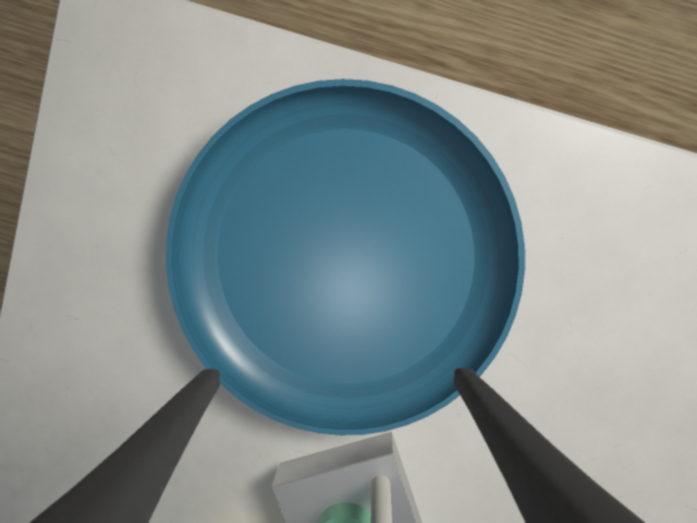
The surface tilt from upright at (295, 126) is 65°.
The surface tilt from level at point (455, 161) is 30°.
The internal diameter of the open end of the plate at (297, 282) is 6 inches.
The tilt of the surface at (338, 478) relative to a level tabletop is 0°.
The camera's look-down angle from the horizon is 81°.
